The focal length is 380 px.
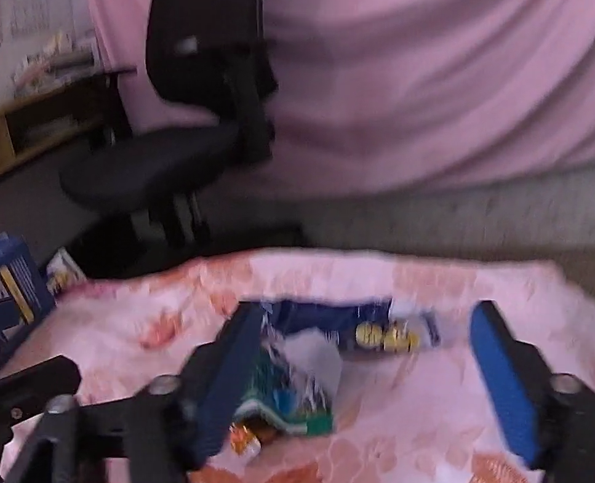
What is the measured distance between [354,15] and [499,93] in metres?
0.412

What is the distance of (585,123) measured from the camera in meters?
0.710

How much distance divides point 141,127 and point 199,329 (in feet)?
3.225

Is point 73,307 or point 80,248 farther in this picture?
point 80,248

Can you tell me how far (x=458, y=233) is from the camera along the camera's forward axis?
3.526ft

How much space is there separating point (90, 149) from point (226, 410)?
1550mm

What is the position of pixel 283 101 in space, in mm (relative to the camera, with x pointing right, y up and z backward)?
(-44, 370, -962)

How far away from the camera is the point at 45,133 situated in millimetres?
871

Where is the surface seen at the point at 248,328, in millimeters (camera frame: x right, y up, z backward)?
(-15, -26, -110)

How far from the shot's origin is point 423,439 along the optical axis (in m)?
0.164

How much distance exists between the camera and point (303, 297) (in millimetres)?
284

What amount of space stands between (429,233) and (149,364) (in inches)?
39.69

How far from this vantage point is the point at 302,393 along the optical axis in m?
0.192

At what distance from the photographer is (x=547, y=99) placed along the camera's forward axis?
71.9cm

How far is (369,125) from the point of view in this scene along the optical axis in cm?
93.0

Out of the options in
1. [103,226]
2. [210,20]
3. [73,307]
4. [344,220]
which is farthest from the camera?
[103,226]

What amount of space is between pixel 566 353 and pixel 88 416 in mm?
234

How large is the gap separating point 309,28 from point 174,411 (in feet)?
3.146

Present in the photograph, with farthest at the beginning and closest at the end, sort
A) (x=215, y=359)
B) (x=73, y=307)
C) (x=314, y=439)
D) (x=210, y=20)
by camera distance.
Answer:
(x=210, y=20), (x=73, y=307), (x=314, y=439), (x=215, y=359)

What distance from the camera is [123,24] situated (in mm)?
938

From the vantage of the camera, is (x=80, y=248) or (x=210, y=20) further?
(x=80, y=248)

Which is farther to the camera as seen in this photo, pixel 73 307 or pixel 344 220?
pixel 344 220

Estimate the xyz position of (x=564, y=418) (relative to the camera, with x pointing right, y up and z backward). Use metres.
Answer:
(0.051, -0.037, -0.055)
